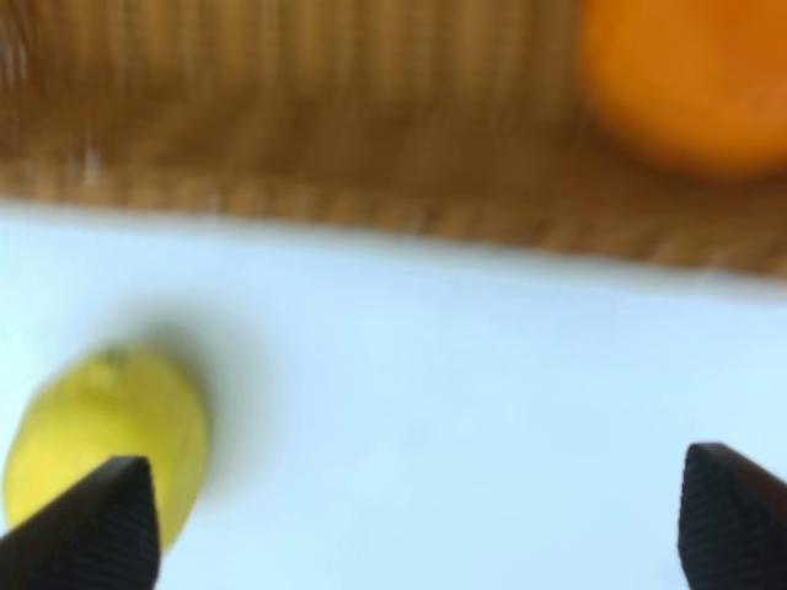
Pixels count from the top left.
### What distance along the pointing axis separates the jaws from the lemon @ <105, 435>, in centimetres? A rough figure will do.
12 centimetres

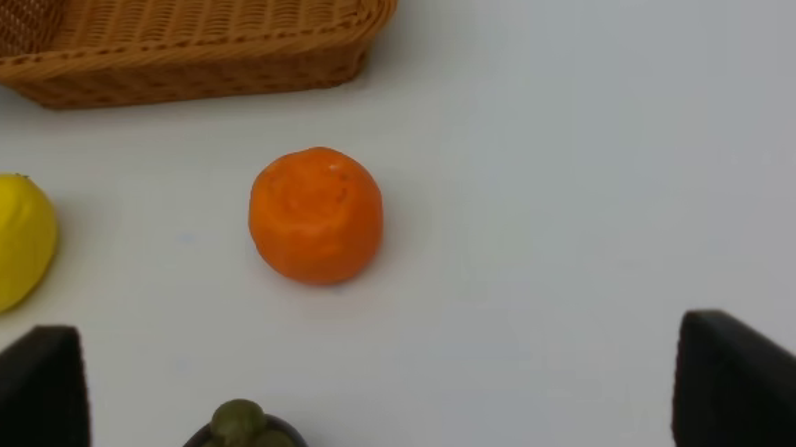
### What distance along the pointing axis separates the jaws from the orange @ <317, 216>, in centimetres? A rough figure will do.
27 centimetres

